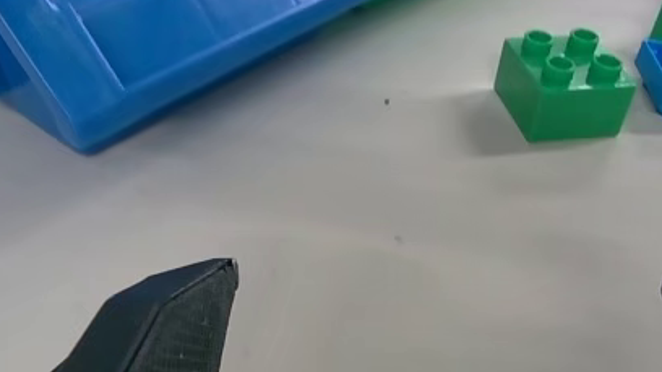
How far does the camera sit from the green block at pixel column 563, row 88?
About 7 inches from the camera.
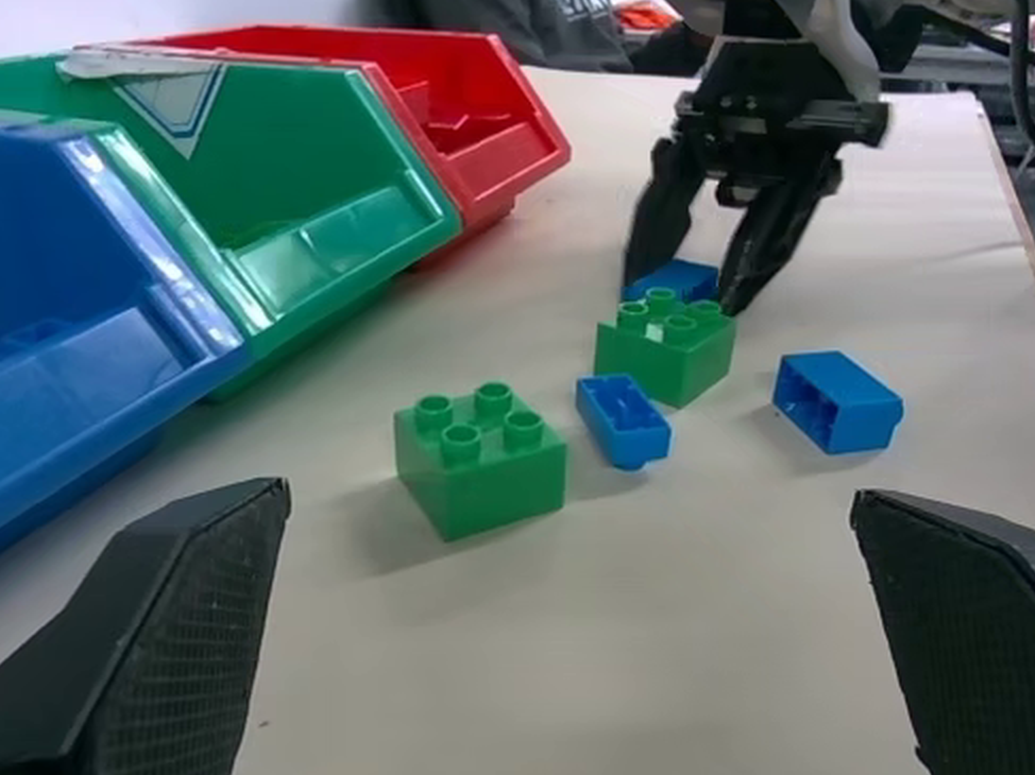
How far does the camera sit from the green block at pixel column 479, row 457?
About 8 inches from the camera.
